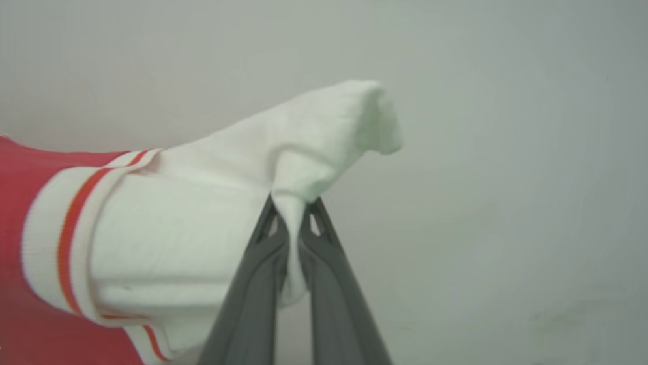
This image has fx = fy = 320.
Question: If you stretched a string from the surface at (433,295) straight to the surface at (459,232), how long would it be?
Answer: Roughly 9 centimeters.

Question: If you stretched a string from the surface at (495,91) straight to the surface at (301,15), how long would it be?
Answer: Roughly 19 centimeters.

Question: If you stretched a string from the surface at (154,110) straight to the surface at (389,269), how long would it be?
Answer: Roughly 31 centimeters.

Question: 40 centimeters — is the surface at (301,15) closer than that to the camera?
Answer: Yes.

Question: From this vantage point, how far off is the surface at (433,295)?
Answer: Roughly 41 centimeters.

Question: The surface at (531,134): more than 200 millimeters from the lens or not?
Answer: Yes.

